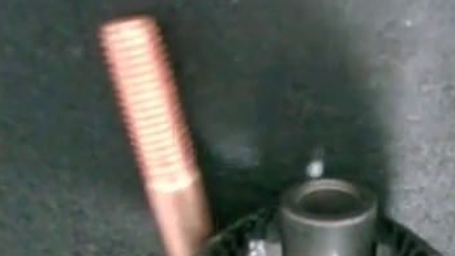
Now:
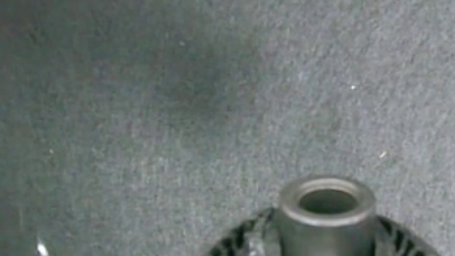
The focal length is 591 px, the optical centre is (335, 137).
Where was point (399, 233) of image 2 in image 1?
on the gripper
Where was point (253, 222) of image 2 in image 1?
on the gripper
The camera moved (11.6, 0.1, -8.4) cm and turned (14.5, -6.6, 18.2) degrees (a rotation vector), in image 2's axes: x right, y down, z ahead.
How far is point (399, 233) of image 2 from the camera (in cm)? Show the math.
Same point in image 1: it moves with the camera, so can't triangulate
Depth by eye ≈ 12.2 cm
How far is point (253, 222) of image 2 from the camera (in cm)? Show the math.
Same point in image 1: it moves with the camera, so can't triangulate
Depth by eye ≈ 12.4 cm
